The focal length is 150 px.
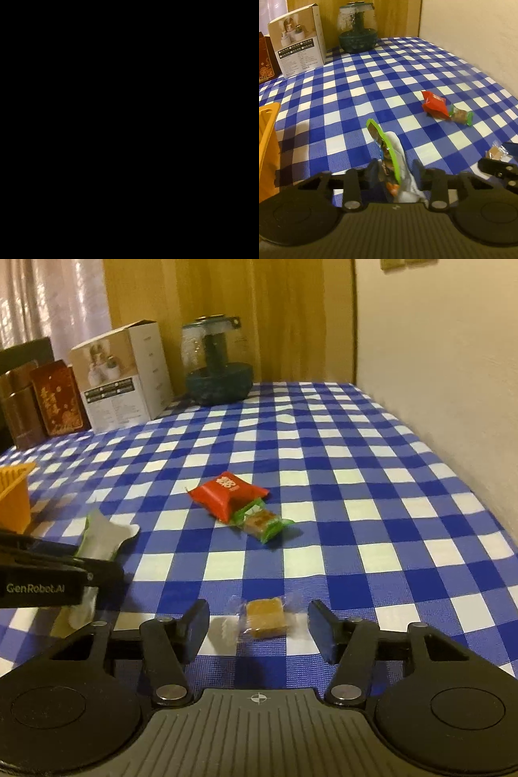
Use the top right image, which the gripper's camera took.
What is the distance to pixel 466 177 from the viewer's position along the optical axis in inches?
3.21

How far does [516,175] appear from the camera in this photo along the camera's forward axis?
3.72 inches

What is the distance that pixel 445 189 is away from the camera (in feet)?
0.23

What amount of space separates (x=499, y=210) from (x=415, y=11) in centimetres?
66.8

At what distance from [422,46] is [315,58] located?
0.36m

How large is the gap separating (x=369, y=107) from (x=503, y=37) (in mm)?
374

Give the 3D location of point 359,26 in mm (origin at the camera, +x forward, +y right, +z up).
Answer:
(355, -89, 300)

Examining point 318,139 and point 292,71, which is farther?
point 292,71

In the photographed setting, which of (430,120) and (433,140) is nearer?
(433,140)

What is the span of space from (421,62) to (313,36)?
29.8cm

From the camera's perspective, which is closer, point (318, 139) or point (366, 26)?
point (318, 139)

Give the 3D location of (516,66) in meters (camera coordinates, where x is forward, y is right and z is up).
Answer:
(0.237, 0.311, 0.154)

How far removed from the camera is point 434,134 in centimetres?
20.3

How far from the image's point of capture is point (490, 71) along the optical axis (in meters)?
0.32

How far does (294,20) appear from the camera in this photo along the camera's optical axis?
23.7 centimetres

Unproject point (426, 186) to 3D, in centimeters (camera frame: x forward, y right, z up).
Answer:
(9.3, 2.5, -3.9)

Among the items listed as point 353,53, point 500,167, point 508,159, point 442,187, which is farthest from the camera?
point 353,53

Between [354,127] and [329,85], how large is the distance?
144 mm

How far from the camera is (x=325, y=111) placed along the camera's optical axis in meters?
0.24

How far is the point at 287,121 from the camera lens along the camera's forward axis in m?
0.23

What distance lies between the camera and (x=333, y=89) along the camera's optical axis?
28.2cm

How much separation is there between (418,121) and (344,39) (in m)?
0.35

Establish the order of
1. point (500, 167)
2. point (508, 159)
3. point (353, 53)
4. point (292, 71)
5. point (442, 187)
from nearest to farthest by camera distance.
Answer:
point (442, 187), point (500, 167), point (508, 159), point (292, 71), point (353, 53)
